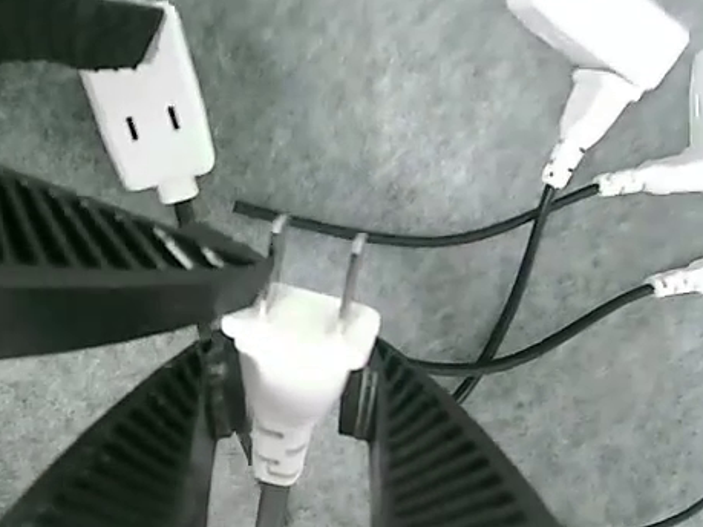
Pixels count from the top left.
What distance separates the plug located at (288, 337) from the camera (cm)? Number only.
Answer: 11.4
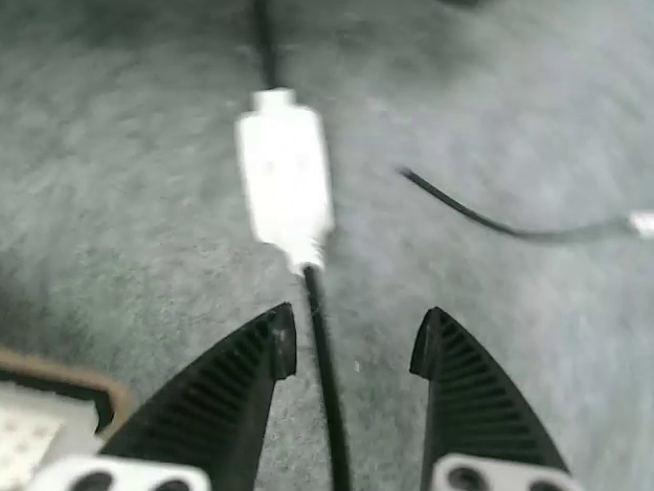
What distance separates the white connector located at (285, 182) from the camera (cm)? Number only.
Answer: 18.0
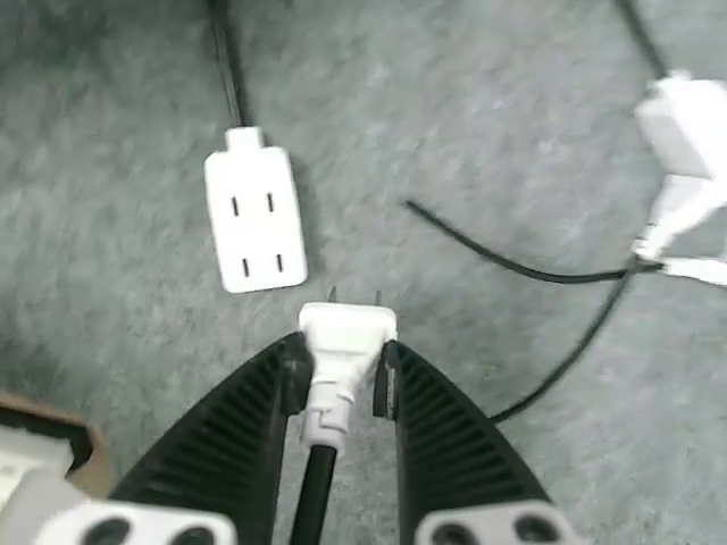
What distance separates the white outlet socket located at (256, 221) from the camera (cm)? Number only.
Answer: 17.7
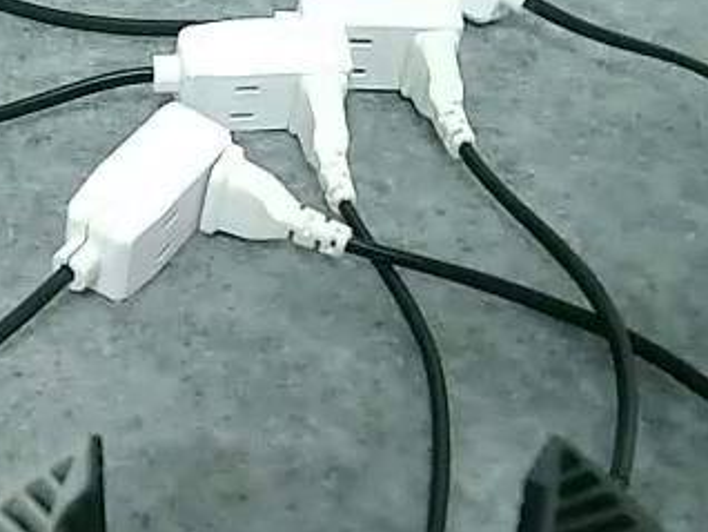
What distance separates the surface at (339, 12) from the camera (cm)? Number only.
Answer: 30.9
